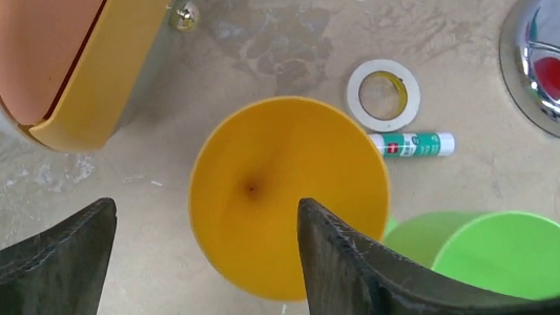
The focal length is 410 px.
Query: How much jaw opening does the tape roll require?
Result: 0.062 metres
Query: Along the viewing direction, how far away is the tape roll?
Result: 0.340 metres
